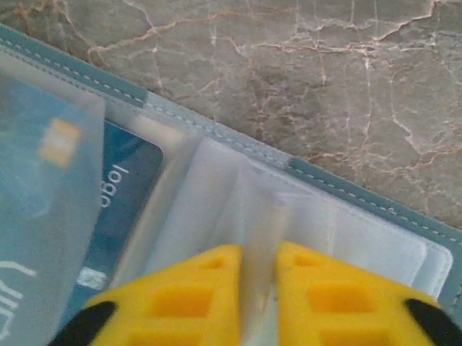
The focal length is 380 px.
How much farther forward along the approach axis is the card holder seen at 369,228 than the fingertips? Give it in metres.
0.010 m

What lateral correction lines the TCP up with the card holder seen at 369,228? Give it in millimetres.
right 30 mm

